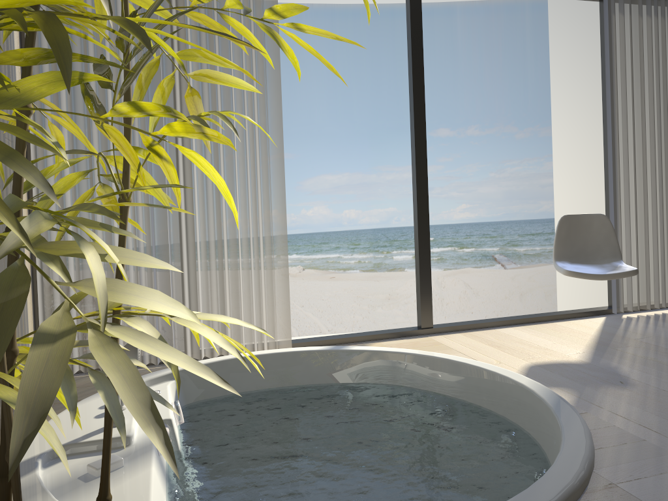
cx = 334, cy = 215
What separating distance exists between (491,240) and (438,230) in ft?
4.26

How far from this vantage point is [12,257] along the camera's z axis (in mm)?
483

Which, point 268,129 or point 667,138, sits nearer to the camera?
point 268,129

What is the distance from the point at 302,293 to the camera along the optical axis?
13.7 meters

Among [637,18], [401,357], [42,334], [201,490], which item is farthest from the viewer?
[637,18]

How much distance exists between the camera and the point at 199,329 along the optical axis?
20.1 inches

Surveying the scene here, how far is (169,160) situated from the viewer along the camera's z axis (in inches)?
21.2

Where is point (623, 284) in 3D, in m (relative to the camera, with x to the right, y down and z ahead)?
(1.84, 0.44, 3.68)

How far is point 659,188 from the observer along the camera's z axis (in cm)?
372

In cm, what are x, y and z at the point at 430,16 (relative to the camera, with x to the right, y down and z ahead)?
(231, -479, 1388)

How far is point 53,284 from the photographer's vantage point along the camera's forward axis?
35cm

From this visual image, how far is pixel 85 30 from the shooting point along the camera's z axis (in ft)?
1.35

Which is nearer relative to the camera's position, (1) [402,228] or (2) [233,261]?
(2) [233,261]

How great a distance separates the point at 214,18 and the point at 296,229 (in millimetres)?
10820

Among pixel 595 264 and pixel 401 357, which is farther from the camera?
pixel 595 264

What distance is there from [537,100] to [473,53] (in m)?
1.91

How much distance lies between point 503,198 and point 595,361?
1164 cm

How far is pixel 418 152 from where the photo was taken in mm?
3359

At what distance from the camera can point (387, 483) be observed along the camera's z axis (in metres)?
1.58

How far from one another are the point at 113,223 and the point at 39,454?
1.40 meters

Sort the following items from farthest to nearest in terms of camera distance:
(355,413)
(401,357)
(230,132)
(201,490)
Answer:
(230,132) > (401,357) > (355,413) > (201,490)

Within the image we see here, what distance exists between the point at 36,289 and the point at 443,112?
12209 mm

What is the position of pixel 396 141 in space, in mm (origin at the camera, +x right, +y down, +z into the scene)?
(1516, -1781, 13907)
